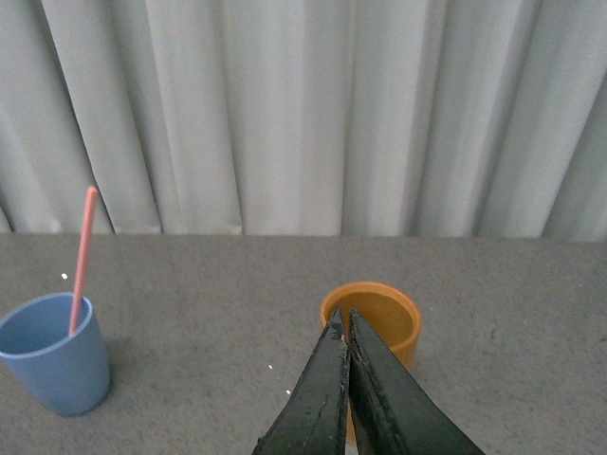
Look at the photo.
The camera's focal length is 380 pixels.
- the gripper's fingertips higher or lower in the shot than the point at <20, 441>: higher
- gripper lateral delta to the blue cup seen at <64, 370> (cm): 22 to the left
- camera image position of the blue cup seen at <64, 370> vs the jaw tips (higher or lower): lower
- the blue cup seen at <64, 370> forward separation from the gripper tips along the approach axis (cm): 15
